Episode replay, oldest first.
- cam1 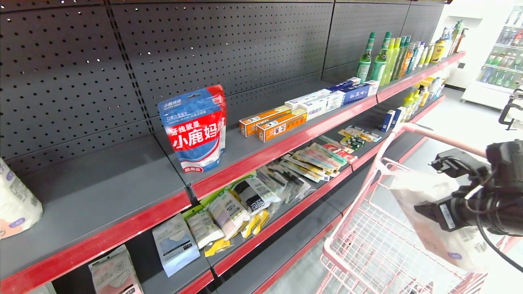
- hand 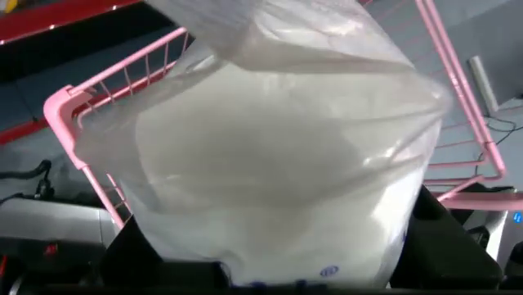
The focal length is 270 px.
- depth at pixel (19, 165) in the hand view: 86 centimeters
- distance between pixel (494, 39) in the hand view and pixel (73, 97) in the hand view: 172 centimeters
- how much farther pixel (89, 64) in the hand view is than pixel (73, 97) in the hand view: 56 centimeters
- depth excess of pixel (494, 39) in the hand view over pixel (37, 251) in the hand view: 64 centimeters
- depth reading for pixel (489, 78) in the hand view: 128 centimeters
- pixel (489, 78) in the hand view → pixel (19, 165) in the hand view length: 194 centimeters
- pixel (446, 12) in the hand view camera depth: 123 centimeters
